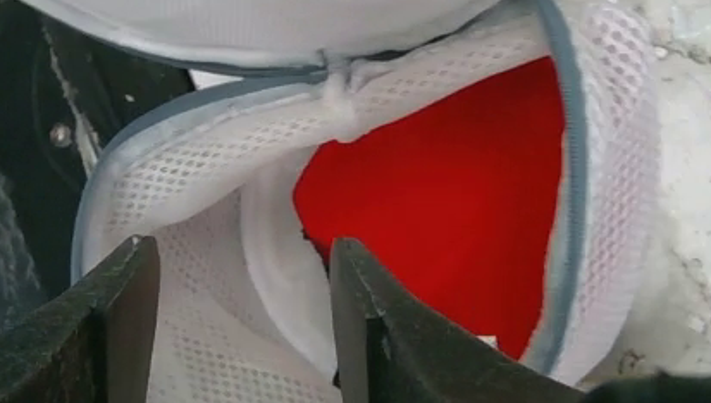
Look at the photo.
Of the spot at pixel x=209, y=6 and the spot at pixel x=501, y=202, the shallower in depth is the spot at pixel x=209, y=6.
Measured in 3D, the distance from the spot at pixel x=501, y=202 to the spot at pixel x=665, y=333 is 8 cm.
The distance from the camera to the spot at pixel x=76, y=333 is 9 cm.
